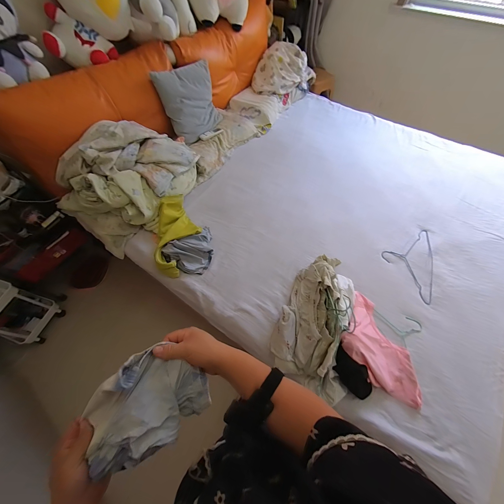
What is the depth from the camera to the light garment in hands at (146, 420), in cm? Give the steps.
Edge pixels: (90, 478), (203, 371)
True size parallel to the image plane: about 24.3 cm
Apparent size = sqrt((203 - 90)^2 + (478 - 371)^2) = 156 px
Focal length: about 220 px
Distance = focal length * true size / apparent size = 220 * 24.3 / 156 = 34.3 cm
